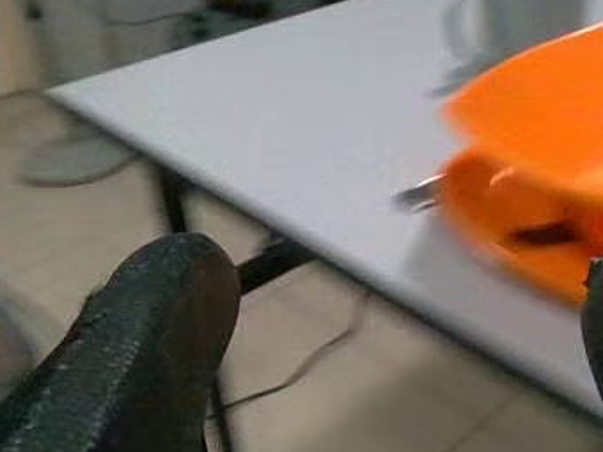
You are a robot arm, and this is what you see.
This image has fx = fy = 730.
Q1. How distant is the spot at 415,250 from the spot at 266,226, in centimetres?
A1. 9.1 cm

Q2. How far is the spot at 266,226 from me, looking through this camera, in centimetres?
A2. 40.1 cm

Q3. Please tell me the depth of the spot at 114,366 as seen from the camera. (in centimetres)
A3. 6.8 cm

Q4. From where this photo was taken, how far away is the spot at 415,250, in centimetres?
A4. 35.0 cm

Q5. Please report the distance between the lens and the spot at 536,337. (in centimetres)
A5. 28.6 cm

